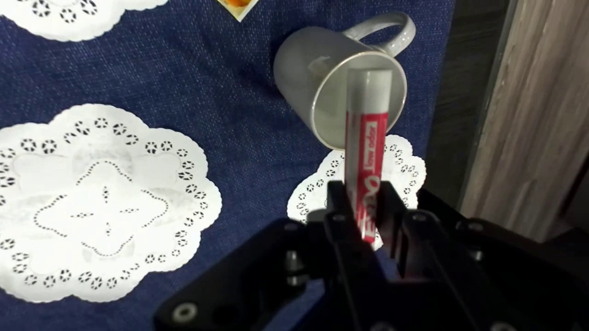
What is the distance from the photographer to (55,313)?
0.425 m

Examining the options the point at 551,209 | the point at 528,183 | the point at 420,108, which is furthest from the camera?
the point at 551,209

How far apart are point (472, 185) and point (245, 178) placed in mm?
2356

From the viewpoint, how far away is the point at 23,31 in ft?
0.864

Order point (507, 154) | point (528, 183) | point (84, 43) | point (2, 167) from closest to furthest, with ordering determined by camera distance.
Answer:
point (84, 43)
point (2, 167)
point (507, 154)
point (528, 183)

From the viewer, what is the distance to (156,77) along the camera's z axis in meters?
0.318

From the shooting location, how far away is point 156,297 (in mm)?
478

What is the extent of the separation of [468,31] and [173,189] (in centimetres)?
167.0

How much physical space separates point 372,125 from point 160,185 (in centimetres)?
29.6

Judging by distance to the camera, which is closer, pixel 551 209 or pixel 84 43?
pixel 84 43

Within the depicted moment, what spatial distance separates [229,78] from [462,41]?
1.605 metres

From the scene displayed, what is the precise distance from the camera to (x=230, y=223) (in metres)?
0.462

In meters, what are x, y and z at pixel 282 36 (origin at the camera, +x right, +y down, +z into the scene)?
(-0.015, -0.133, 0.345)

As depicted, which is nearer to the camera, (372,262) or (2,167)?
(372,262)

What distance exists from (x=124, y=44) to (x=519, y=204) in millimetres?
3303

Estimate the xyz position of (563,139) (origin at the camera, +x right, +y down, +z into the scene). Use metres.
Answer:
(1.983, -0.198, 2.518)

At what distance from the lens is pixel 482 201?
2581mm

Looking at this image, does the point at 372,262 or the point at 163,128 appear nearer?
the point at 372,262

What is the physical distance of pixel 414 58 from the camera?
43.2 centimetres

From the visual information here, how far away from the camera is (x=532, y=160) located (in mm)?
2520

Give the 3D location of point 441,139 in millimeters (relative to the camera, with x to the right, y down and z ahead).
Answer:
(834, -156, 1948)

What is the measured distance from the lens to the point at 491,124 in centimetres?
207.5

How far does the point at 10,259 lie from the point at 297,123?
0.343 meters
